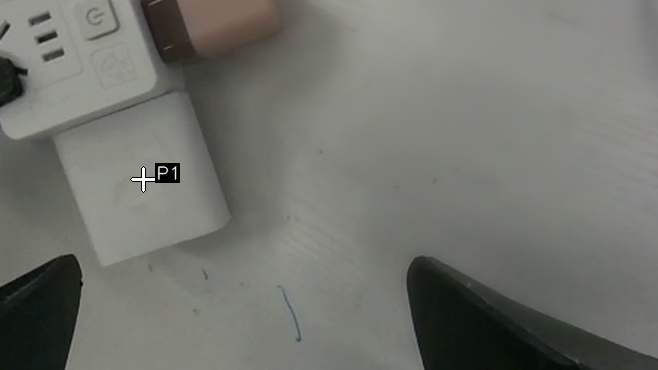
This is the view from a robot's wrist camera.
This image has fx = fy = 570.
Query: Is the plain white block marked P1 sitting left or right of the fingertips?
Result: left
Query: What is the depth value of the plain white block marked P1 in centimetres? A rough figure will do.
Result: ~22 centimeters
